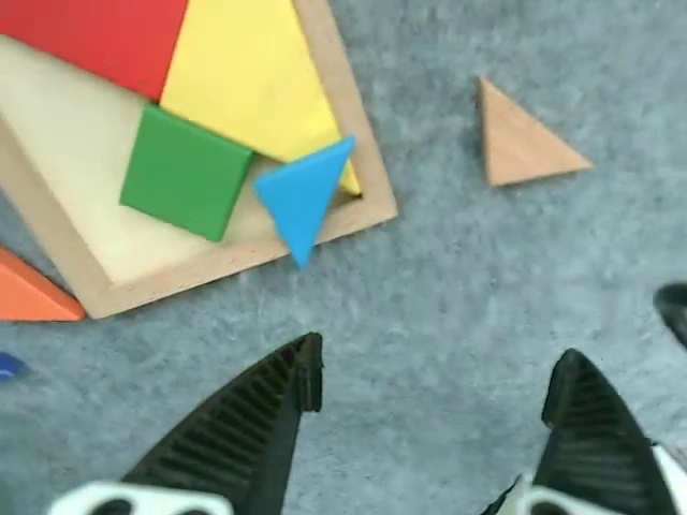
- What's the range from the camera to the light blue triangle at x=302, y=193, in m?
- About 0.153 m.
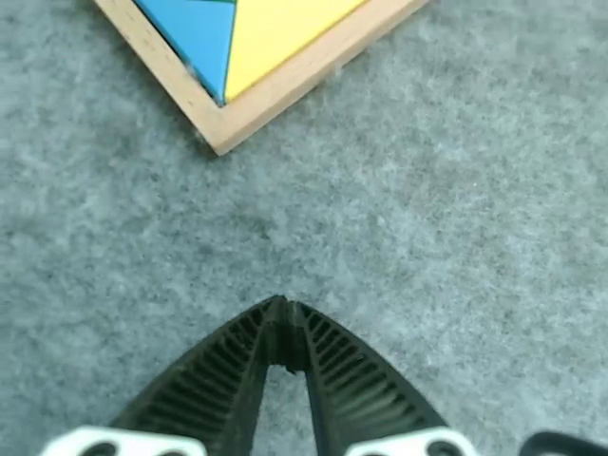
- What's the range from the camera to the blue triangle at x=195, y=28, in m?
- About 0.136 m.
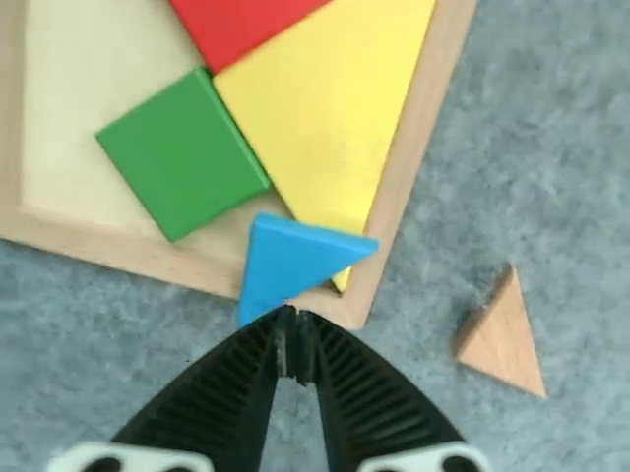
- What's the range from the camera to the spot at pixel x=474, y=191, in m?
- About 0.131 m.
